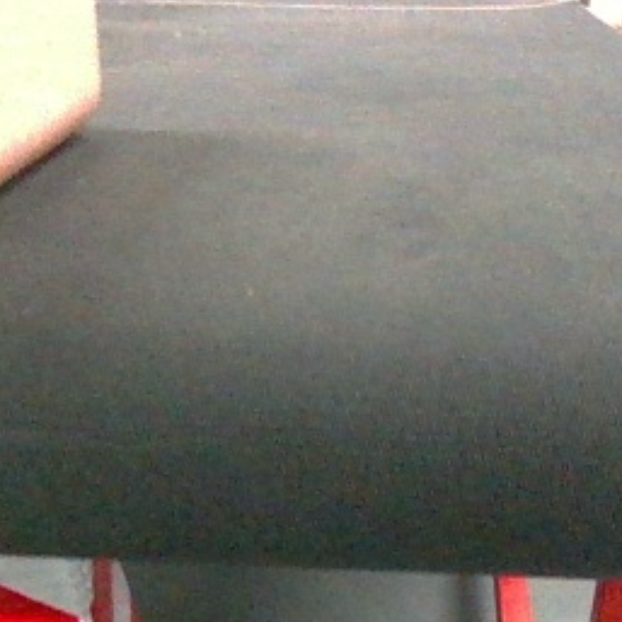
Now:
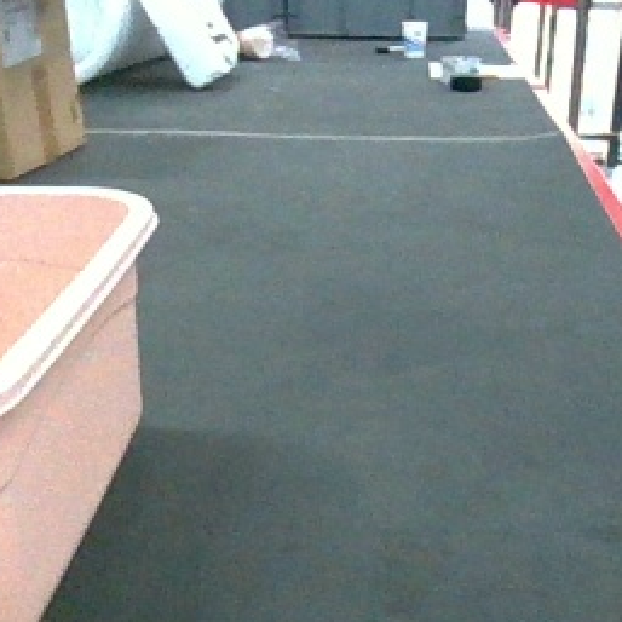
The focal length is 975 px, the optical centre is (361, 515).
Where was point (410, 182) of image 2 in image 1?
[413, 23]
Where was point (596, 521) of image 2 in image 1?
out of view
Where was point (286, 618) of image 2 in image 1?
[263, 229]
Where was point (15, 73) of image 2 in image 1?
out of view
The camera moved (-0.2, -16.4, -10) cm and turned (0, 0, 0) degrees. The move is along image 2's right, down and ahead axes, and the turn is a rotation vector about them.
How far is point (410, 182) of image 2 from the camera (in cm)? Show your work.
Match in image 1: (413, 23)
Lens distortion: too large to triangulate
Estimated depth ~ 128.9 cm
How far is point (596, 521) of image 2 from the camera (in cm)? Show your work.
Match in image 1: out of view, so can't triangulate
Estimated depth ~ 56.3 cm
